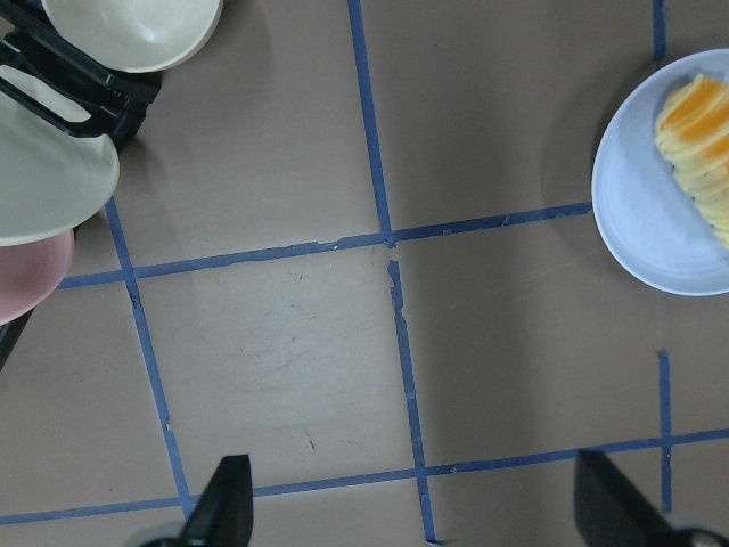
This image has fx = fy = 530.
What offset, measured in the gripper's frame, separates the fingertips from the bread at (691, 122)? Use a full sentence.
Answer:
Seen from the gripper's frame, the fingertips reach the bread at (691, 122) by moving 23.6 centimeters right, 14.8 centimeters up and 25.8 centimeters forward.
